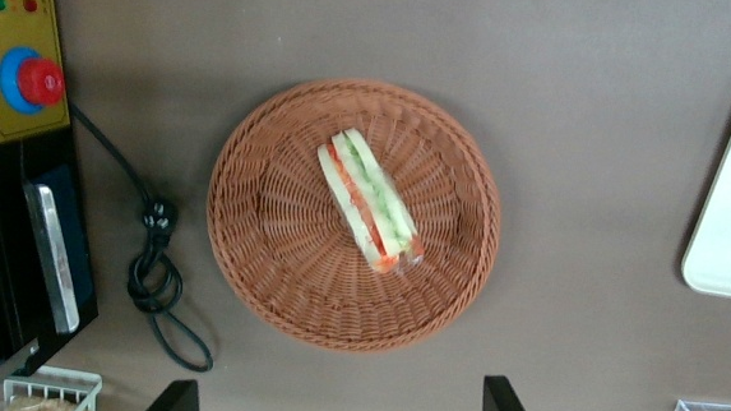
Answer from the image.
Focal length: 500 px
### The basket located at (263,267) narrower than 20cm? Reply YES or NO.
NO

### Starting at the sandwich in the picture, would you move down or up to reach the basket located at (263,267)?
down

